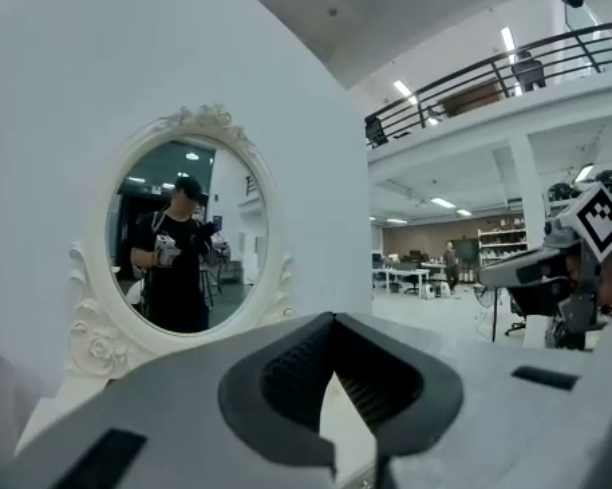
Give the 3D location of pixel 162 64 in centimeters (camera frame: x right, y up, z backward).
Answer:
(-45.0, 51.3, -40.2)

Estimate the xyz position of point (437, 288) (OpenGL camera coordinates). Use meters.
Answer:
(3.378, -1.243, -4.647)

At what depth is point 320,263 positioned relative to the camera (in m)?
0.794

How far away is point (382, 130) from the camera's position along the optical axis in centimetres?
306.3

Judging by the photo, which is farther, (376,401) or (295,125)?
(295,125)

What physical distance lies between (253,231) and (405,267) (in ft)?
18.184

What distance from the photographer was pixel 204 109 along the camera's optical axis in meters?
0.480

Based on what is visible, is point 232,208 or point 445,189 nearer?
point 232,208

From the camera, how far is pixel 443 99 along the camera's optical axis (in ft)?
6.720

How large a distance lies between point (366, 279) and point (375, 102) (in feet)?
17.899

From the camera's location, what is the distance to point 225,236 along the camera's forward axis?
59.8cm

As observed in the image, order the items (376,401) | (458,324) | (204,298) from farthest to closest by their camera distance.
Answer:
(458,324)
(204,298)
(376,401)

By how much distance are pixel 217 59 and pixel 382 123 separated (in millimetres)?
3456

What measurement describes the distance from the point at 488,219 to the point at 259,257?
21.127ft

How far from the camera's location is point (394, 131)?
2.767 meters

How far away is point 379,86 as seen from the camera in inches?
150.63

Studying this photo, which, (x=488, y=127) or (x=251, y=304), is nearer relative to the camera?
(x=251, y=304)

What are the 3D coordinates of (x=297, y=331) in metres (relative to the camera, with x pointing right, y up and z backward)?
(-0.004, -0.041, -0.094)

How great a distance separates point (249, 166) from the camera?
0.606 m

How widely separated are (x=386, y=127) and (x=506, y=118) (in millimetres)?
1972

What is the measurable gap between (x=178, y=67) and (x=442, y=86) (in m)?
3.445

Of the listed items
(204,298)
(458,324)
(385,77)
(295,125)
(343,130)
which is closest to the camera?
(204,298)

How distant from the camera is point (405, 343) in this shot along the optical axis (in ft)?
0.246
